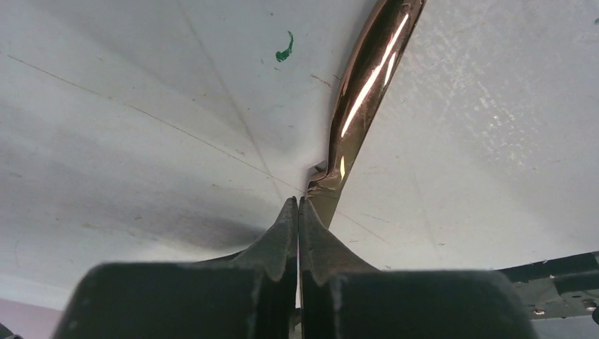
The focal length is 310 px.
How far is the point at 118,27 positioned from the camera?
109 millimetres

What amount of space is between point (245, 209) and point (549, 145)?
17.0 centimetres

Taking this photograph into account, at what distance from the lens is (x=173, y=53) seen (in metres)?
0.116

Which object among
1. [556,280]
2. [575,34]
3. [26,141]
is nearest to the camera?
[575,34]

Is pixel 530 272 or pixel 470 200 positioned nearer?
pixel 470 200

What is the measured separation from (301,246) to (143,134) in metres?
0.111

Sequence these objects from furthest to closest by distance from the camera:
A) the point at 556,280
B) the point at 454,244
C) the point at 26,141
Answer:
the point at 556,280, the point at 454,244, the point at 26,141

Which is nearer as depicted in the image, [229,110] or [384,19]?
[384,19]

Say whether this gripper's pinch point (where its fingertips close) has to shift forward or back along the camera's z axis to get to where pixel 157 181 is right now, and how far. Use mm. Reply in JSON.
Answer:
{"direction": "forward", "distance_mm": 40}

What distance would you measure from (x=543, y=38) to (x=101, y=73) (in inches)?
6.52

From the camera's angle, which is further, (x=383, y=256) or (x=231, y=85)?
(x=383, y=256)

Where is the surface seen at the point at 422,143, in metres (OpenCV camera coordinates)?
(0.056, -0.012, 0.142)

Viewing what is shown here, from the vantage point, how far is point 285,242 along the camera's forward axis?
0.091 metres

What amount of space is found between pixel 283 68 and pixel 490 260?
0.738 feet

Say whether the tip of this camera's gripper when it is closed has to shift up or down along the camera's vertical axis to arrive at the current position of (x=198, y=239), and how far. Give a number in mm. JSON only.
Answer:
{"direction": "down", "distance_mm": 42}

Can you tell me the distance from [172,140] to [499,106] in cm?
15.1

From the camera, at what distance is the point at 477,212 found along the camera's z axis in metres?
0.184

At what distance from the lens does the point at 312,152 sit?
154mm

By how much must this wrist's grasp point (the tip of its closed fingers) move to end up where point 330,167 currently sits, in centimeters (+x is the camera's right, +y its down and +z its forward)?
(1.6, -1.8, 0.8)

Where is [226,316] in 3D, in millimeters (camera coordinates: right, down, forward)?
(-8, 15, 30)

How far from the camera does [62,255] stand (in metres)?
0.320

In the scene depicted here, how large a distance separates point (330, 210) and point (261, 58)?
4.37 inches

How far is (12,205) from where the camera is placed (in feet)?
0.766

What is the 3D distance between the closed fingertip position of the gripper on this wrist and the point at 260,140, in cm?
3.6

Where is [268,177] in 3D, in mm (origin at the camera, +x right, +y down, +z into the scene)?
(-20, 5, 175)

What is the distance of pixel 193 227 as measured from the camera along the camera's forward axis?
0.776 ft

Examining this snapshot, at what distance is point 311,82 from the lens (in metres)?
0.121
